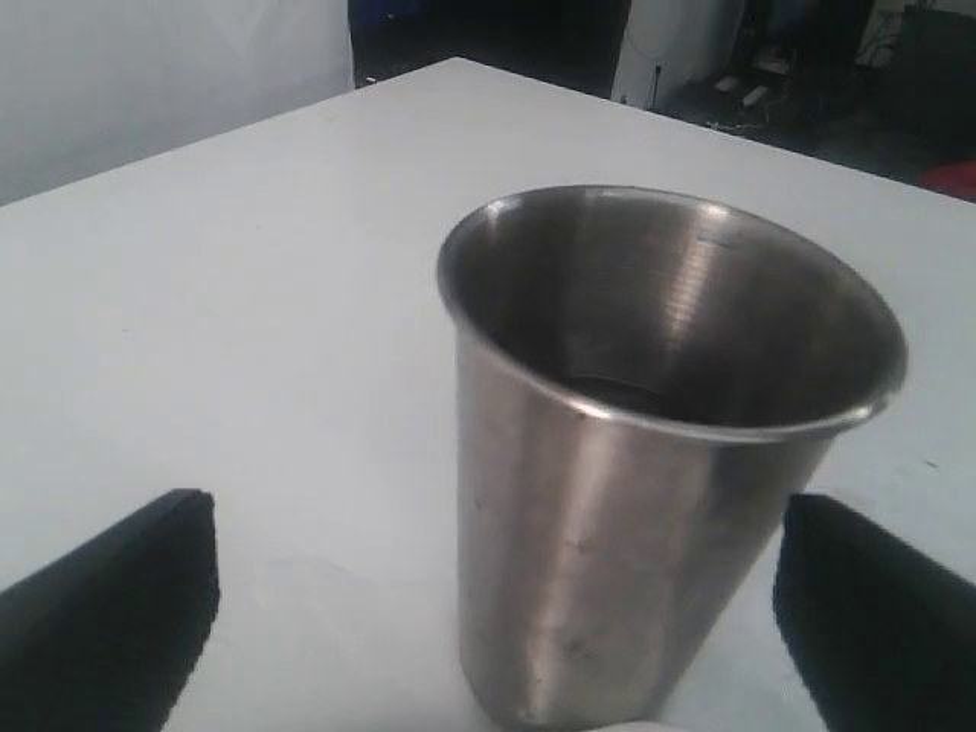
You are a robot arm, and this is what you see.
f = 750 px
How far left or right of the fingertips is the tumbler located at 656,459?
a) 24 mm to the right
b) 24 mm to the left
a
